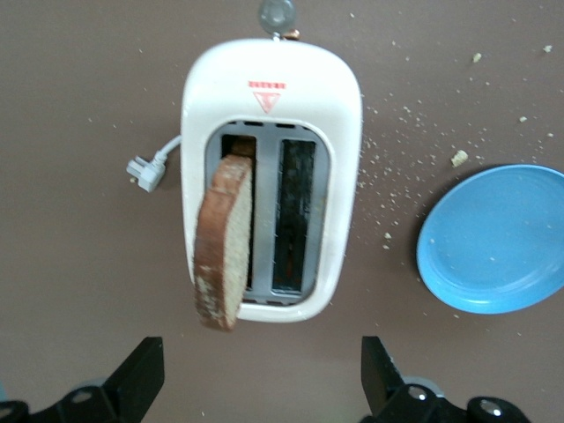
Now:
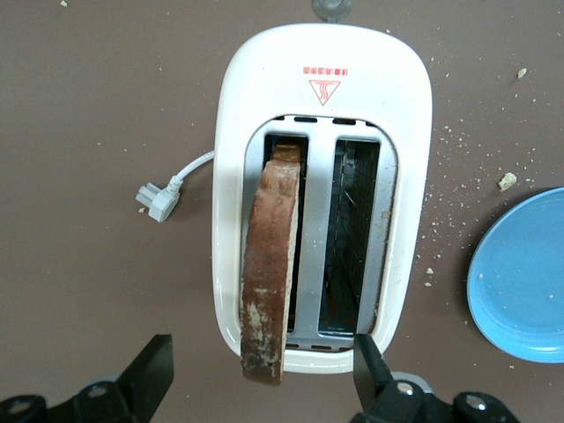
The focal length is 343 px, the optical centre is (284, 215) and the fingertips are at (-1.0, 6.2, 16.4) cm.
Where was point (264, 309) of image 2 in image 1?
[209, 281]
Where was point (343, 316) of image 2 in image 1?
[294, 278]
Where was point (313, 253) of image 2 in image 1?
[264, 230]
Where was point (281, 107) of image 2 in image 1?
[232, 114]
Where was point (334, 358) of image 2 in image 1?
[282, 311]
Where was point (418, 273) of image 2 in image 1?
[377, 237]
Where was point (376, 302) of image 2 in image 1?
[316, 269]
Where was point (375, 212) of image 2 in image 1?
[313, 199]
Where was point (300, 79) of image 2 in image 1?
[246, 91]
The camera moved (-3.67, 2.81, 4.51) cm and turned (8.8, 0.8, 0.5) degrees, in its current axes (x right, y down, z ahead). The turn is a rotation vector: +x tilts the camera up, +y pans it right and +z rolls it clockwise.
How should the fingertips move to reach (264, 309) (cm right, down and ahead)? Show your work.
Match in image 1: (209, 281)
Lens distortion: small
Without the rotation = (209, 281) rotated by (-8.8, -0.8, -0.5) degrees = (201, 339)
Parallax in x = 201 - 264 = -63 px
Pixels from centre = 201 - 284 = -83 px
Depth = (focal length · move right - pixels from centre · move ahead) / parallax = (343 · (-3.67) - (-83) · 4.51) / (-63) = (-1258.81 - (-374.33)) / (-63) = -884.48 / (-63) = 14.0 cm
Right of the camera = (x - centre x) · depth / focal length = (264 - 284) · 14.0 / 343 = -0.8 cm
Down from the camera = (y - centre y) · depth / focal length = (309 - 215) · 14.0 / 343 = 3.8 cm
Offset = (right, down, depth) - fingertips = (-0.8, 3.8, 14.0) - (-1.0, 6.2, 16.4) = (0.2, -2.4, -2.4) cm
Between the fingers? no
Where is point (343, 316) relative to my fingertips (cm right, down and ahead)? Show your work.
Match in image 1: (294, 278)
Lens distortion: small
Without the rotation = (294, 278) rotated by (-8.8, -0.8, -0.5) degrees = (290, 334)
Parallax in x = 290 - 343 = -53 px
Pixels from centre = 290 - 284 = 6 px
Depth = (focal length · move right - pixels from centre · move ahead) / parallax = (343 · (-3.67) - 6 · 4.51) / (-53) = (-1258.81 - 27.06) / (-53) = -1285.87 / (-53) = 24.3 cm
Right of the camera = (x - centre x) · depth / focal length = (343 - 284) · 24.3 / 343 = 4.2 cm
Down from the camera = (y - centre y) · depth / focal length = (316 - 215) · 24.3 / 343 = 7.2 cm
Offset = (right, down, depth) - fingertips = (4.2, 7.2, 24.3) - (-1.0, 6.2, 16.4) = (5.2, 1.0, 7.9) cm
Between the fingers? no
